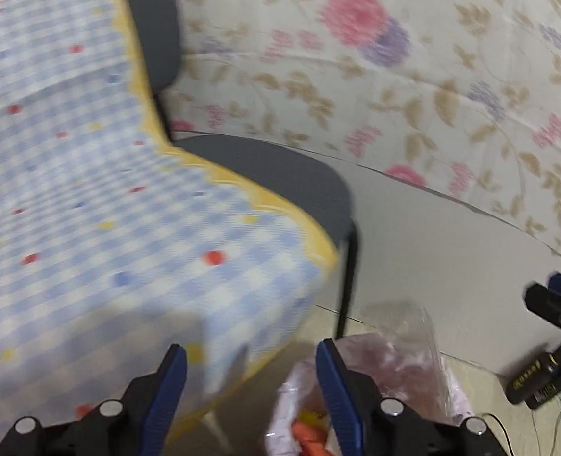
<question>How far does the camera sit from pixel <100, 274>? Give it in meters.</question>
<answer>0.203 m</answer>
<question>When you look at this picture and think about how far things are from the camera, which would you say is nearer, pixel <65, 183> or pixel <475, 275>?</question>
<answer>pixel <65, 183></answer>
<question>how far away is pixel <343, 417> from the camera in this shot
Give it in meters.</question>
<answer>0.074 m</answer>
